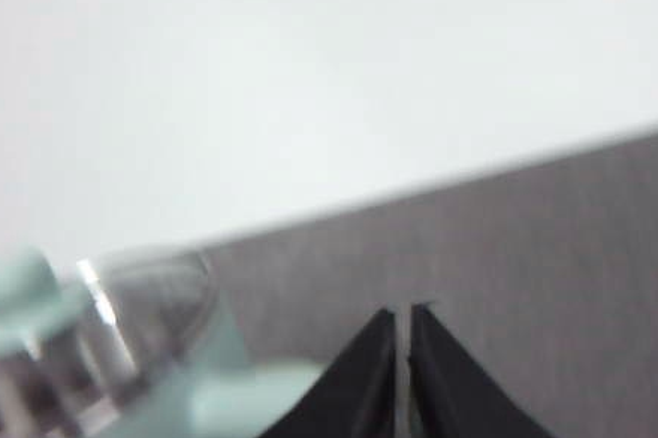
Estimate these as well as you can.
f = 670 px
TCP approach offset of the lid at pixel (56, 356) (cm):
15.5
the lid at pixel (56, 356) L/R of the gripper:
left
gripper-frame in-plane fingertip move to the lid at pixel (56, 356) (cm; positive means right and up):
-15.8, -12.1
